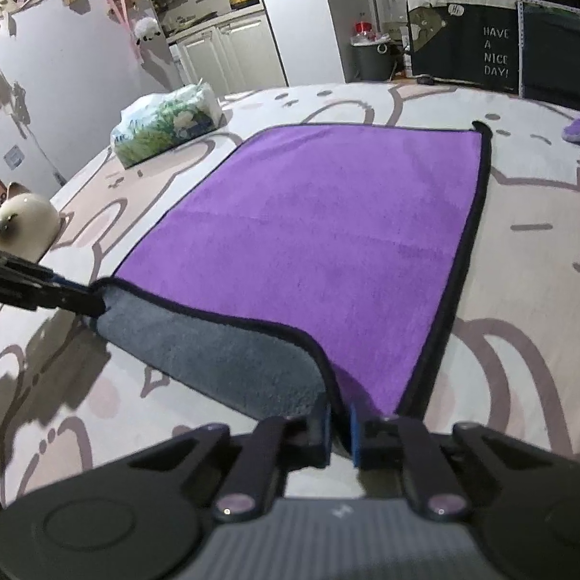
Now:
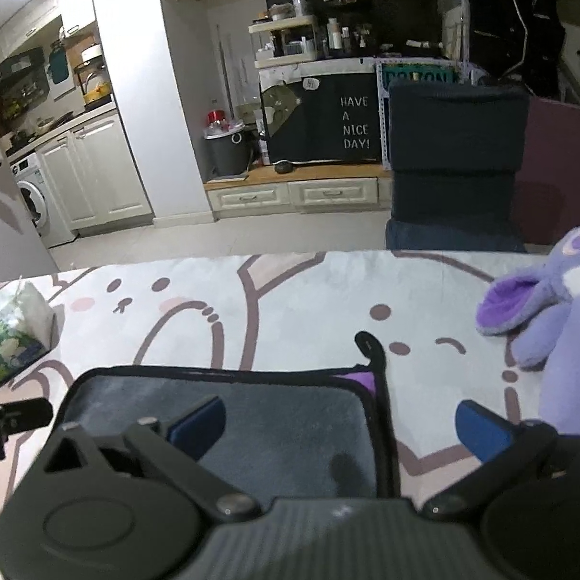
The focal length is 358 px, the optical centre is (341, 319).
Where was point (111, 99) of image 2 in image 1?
[260, 2]
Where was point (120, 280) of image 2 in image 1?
[286, 94]
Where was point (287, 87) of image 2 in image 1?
[433, 10]
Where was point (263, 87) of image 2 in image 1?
[410, 7]
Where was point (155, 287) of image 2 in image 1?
[319, 94]
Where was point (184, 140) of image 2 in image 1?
[331, 43]
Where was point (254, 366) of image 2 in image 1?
[396, 125]
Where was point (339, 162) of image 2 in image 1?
[478, 86]
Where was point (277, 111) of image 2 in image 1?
[422, 30]
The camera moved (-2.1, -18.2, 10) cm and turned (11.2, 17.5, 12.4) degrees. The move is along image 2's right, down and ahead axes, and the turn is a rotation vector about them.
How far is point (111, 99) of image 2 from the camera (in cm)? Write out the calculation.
Match in image 1: (260, 2)
Lens distortion: too large to triangulate
Depth by eye ≈ 147.1 cm
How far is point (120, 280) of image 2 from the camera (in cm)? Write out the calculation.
Match in image 1: (286, 94)
Lens distortion: too large to triangulate
Depth by eye ≈ 40.9 cm
